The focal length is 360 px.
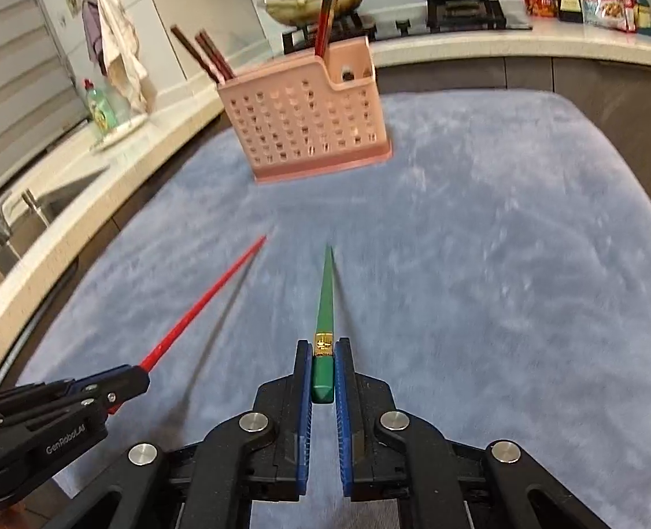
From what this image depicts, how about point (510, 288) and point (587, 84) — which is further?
point (587, 84)

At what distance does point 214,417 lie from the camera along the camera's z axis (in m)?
0.232

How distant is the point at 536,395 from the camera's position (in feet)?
0.595

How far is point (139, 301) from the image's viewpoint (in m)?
0.353

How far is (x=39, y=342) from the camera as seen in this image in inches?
15.43

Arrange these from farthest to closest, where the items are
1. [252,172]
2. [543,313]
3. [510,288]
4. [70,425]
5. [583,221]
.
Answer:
[252,172] > [583,221] > [510,288] > [543,313] > [70,425]

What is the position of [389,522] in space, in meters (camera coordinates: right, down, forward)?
(0.035, 0.140, 0.155)

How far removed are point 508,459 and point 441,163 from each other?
1.234ft

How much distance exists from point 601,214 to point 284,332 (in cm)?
30.8

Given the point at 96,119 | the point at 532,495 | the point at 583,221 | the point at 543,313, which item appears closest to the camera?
the point at 532,495

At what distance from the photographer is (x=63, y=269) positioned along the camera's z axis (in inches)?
17.31

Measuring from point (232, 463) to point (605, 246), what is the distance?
317 millimetres

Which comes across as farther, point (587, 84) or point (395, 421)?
point (587, 84)

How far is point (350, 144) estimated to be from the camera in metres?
0.415

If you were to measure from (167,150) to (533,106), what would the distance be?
0.671m

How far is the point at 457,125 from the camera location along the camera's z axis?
449mm

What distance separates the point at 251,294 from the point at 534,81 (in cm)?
78.1

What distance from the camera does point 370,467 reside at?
0.063m

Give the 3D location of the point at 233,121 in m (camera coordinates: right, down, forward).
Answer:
(-0.115, -0.179, 0.414)

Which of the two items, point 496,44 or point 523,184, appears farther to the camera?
point 496,44

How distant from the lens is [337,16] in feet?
2.867

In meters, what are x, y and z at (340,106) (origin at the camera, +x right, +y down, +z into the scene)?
(0.017, -0.180, 0.380)

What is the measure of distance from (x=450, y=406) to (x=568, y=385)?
0.079 metres
